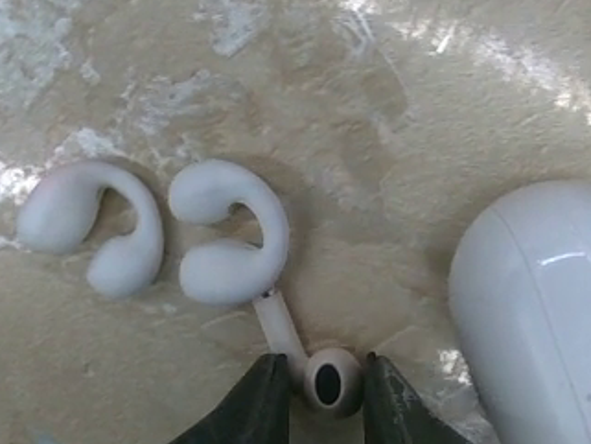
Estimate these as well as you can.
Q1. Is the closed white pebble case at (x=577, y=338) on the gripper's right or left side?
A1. Right

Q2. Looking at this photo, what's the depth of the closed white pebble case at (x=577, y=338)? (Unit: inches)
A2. 4.9 inches

